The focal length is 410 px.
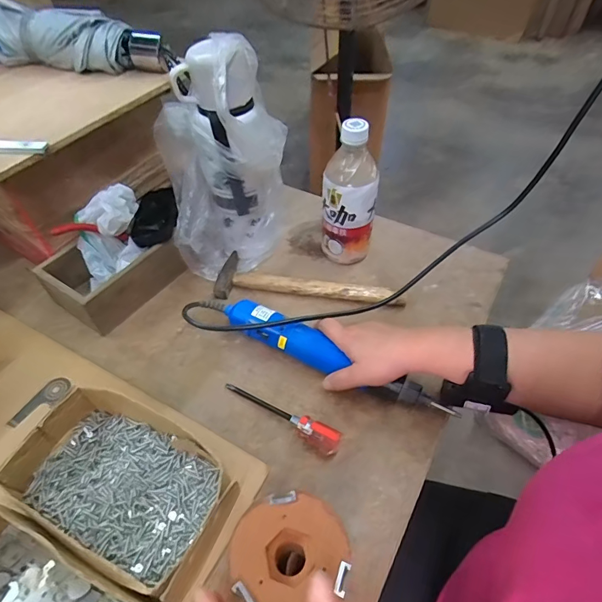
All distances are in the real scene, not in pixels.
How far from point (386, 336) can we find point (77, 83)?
1.564 ft

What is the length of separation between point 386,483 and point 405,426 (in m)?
0.062

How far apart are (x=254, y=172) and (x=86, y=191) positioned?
21.8 cm

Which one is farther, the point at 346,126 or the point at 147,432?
the point at 346,126

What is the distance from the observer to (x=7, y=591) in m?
0.316

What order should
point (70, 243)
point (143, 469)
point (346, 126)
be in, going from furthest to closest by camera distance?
point (70, 243) → point (346, 126) → point (143, 469)

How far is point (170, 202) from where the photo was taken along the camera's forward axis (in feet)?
1.827

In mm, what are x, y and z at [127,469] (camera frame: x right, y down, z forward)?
(-154, 149, 361)

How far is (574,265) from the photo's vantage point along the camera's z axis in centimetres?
166.3

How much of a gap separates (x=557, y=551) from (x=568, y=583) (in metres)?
0.014

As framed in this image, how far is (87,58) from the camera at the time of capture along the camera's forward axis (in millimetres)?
497

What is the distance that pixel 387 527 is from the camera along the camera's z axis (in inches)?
14.16

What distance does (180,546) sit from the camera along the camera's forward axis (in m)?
0.315

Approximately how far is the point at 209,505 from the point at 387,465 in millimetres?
171

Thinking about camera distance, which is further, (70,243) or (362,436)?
(70,243)

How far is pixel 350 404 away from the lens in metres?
0.435

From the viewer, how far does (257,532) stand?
0.275 m

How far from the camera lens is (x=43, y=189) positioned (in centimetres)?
47.2

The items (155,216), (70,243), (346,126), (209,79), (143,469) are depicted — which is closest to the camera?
(143,469)

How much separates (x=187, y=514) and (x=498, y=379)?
0.937 feet

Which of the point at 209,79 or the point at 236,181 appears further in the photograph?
the point at 236,181

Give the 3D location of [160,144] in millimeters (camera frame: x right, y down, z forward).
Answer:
(-177, -197, 513)

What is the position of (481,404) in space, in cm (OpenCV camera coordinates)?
(17.8, 10.3, 40.4)
